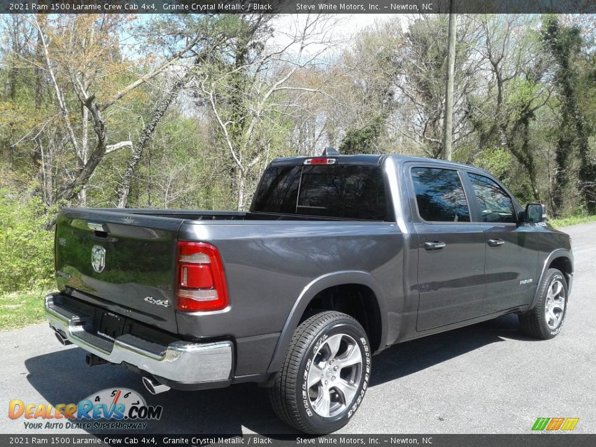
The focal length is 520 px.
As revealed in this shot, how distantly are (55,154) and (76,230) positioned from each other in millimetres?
20693

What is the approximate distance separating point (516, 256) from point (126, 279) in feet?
12.4

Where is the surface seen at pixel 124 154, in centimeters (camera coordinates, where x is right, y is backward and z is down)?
(-885, -2645, -353)

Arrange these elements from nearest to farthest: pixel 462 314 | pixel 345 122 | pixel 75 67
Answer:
pixel 462 314
pixel 75 67
pixel 345 122

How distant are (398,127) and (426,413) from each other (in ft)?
80.1

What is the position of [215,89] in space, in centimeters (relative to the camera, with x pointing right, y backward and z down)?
(-259, -1634, -424)

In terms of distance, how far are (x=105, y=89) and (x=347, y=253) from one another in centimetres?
1569

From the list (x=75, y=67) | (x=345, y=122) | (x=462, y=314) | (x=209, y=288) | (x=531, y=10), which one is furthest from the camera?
(x=531, y=10)

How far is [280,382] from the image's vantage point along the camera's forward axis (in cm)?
323

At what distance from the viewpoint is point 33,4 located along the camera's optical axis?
16.9 metres

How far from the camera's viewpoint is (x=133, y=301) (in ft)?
10.6

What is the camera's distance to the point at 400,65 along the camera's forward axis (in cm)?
2805

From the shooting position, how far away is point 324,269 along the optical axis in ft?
11.2

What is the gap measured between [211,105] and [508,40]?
64.6ft

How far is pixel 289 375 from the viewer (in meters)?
3.22

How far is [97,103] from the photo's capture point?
1716 cm

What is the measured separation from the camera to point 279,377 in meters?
3.23

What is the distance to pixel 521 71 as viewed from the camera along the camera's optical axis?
96.5 feet

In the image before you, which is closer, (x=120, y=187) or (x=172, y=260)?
(x=172, y=260)

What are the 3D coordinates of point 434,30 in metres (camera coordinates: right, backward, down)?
(7.37, -28.03, -10.46)

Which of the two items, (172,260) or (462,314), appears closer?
(172,260)

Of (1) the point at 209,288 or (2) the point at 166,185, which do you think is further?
(2) the point at 166,185

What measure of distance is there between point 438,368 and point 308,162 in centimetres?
226
